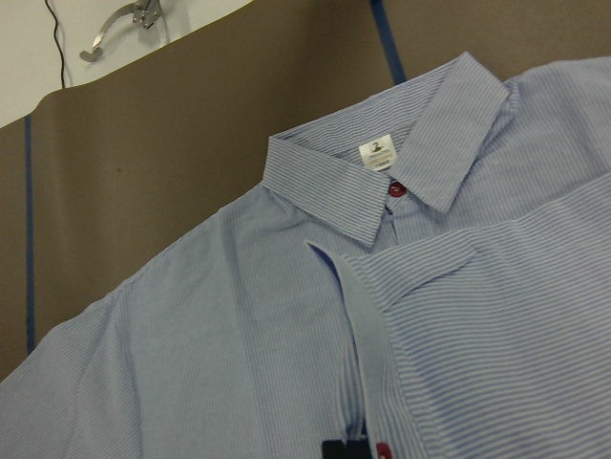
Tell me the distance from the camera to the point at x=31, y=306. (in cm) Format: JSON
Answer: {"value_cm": 43.5}
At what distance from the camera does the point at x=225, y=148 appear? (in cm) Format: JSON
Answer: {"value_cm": 39.8}
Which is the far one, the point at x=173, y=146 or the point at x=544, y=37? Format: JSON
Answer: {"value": "point at x=173, y=146"}
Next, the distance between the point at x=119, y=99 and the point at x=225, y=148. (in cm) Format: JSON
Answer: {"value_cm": 15.7}
